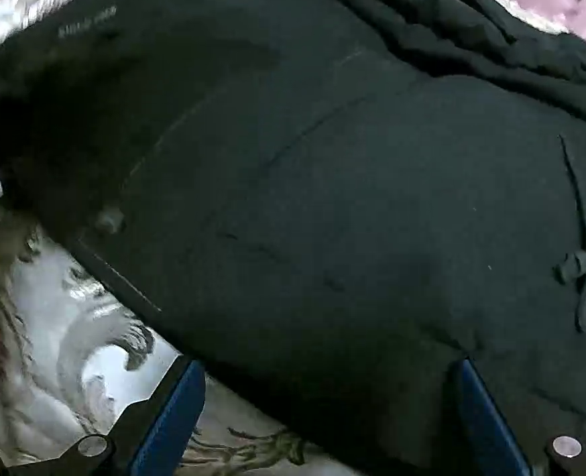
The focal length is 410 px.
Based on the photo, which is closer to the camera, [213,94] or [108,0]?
[213,94]

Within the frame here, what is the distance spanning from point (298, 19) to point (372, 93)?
120 millimetres

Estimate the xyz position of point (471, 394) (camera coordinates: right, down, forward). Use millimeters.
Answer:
(46, 41, 94)

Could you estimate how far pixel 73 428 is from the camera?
158 millimetres

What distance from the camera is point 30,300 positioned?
18.5cm

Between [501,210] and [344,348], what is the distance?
0.112 m

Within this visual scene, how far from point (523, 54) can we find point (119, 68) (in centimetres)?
35.1

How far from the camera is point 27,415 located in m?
0.157

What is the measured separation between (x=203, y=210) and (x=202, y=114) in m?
0.062

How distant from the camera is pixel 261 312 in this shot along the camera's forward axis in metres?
0.146

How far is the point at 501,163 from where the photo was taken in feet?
0.704

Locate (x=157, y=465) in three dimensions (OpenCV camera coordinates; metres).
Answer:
(-0.030, 0.048, 0.075)

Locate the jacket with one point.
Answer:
(357,177)

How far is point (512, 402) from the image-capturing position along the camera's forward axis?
0.081 meters

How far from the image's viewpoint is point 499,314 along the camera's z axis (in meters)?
0.151

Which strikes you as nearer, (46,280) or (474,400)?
(474,400)

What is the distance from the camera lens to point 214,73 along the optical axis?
22.8 cm

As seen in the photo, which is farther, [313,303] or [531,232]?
[531,232]
